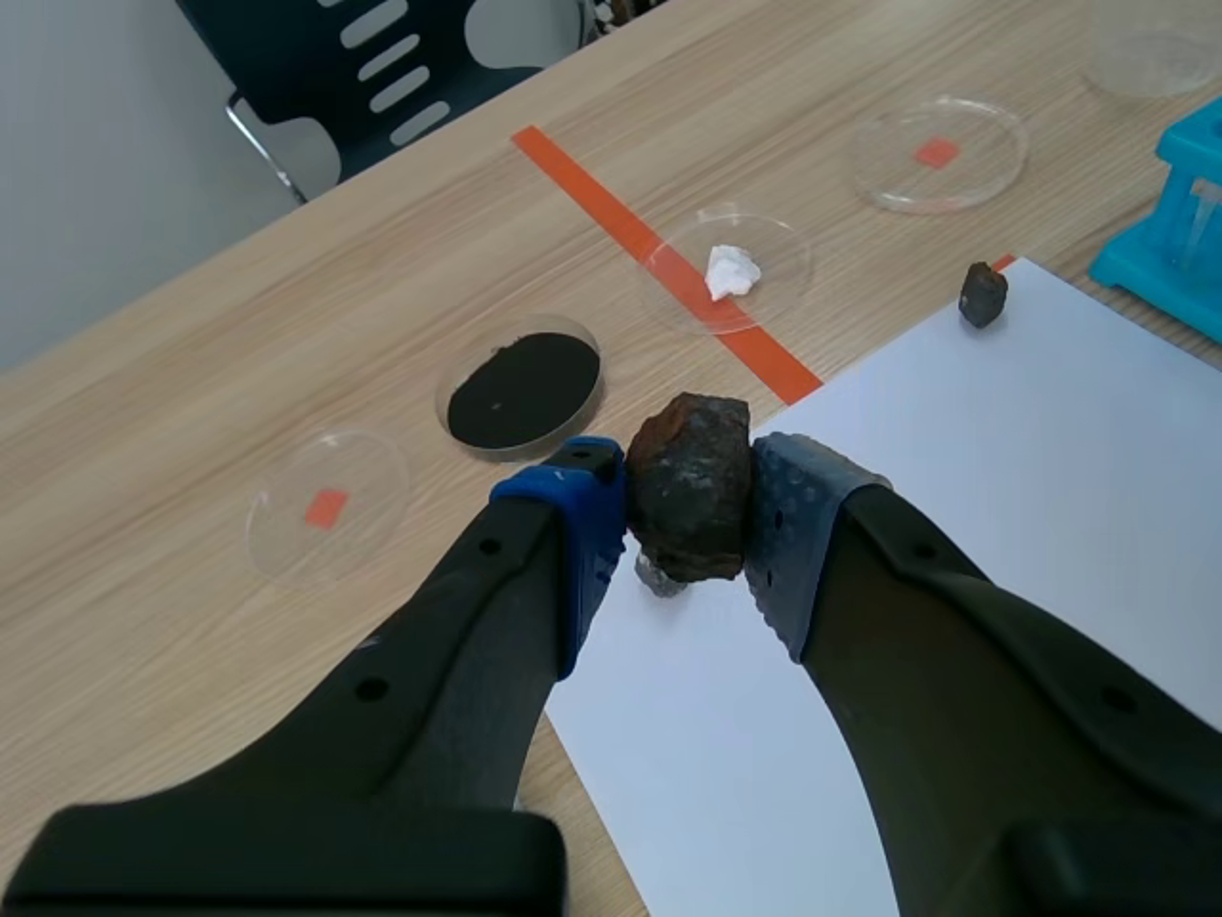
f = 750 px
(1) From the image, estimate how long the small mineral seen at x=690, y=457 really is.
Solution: about 33 mm
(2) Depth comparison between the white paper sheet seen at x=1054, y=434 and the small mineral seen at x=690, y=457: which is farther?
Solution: the white paper sheet
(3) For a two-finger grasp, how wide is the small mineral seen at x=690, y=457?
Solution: about 21 mm
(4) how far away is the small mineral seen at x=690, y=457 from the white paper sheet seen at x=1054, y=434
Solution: about 236 mm
